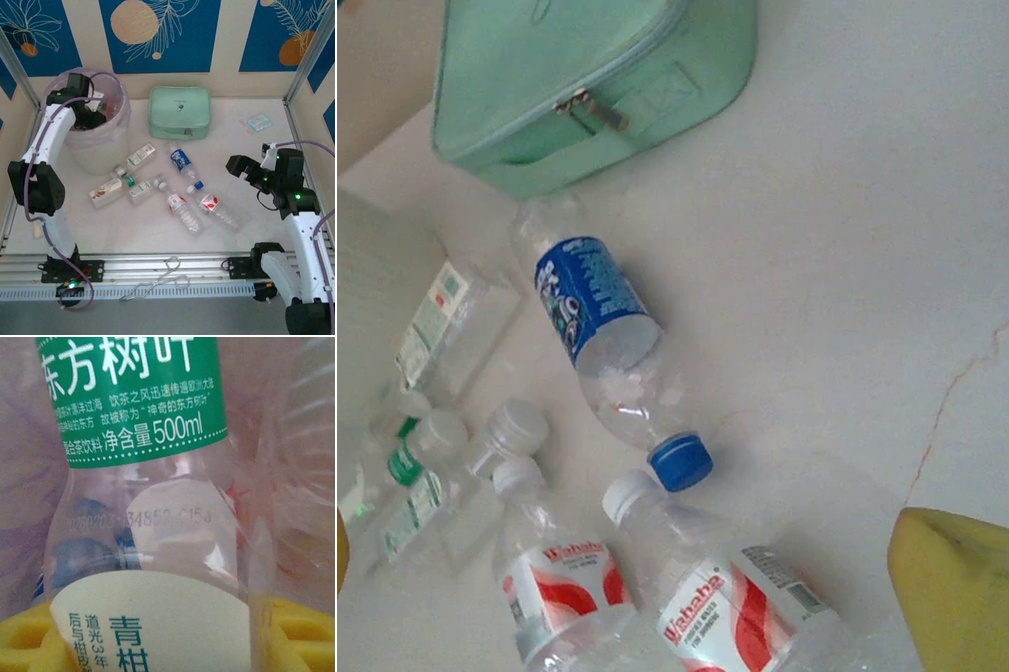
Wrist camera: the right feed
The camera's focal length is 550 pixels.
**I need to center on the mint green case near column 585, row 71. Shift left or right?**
left

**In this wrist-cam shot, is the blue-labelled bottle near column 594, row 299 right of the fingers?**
nope

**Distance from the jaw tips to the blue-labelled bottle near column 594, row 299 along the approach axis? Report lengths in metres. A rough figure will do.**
0.24

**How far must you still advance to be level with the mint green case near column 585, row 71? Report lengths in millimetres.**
308

